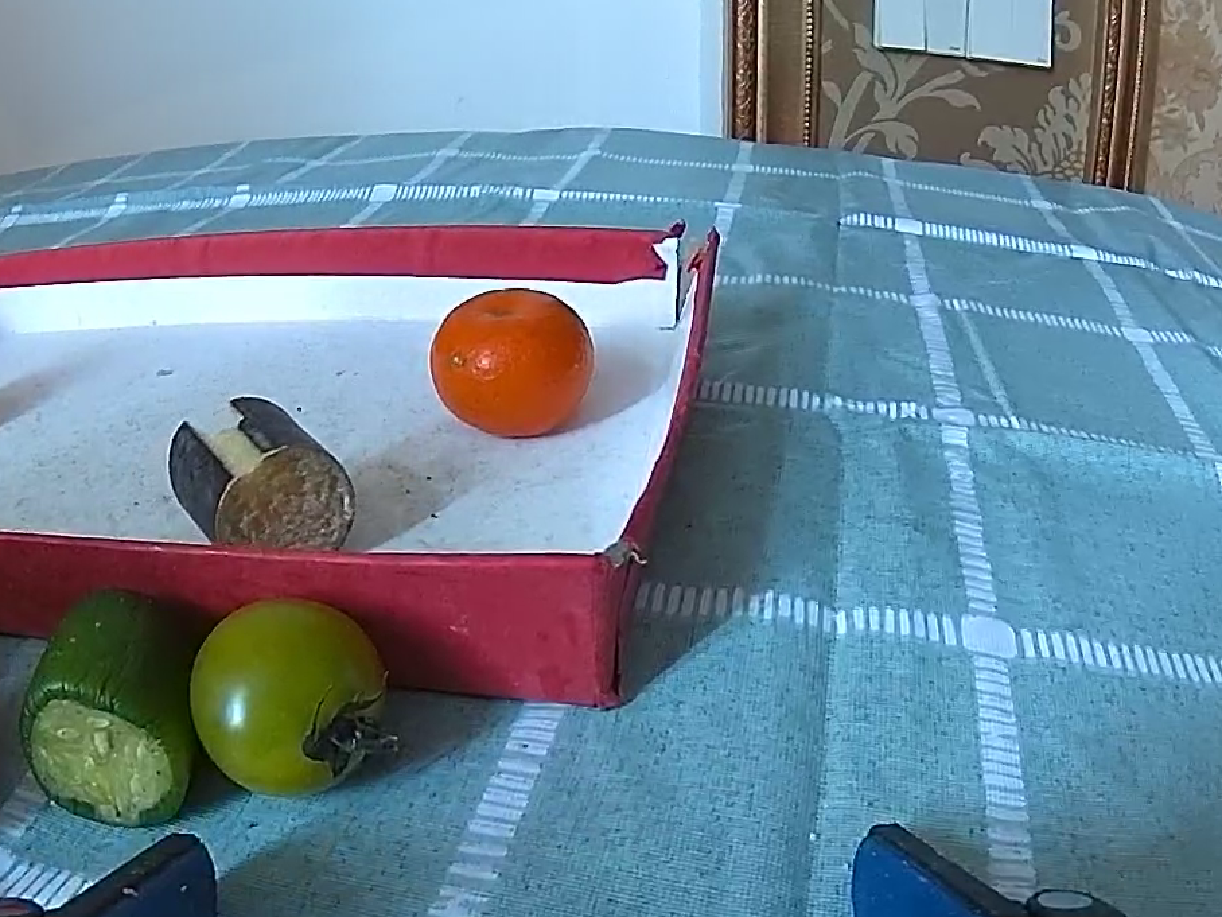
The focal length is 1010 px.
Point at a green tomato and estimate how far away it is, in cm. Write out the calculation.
Pixel: (287, 682)
Edges: (277, 599), (300, 793)
Size in pixels = sqrt((300 - 277)^2 + (793 - 599)^2) = 195 px
Real size: about 3.3 cm
Distance from the camera = focal length * real size / size in pixels = 1010 * 3.3 / 195 = 17.1 cm
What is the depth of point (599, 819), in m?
0.166
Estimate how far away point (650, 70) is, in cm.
81.1
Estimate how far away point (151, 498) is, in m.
0.255
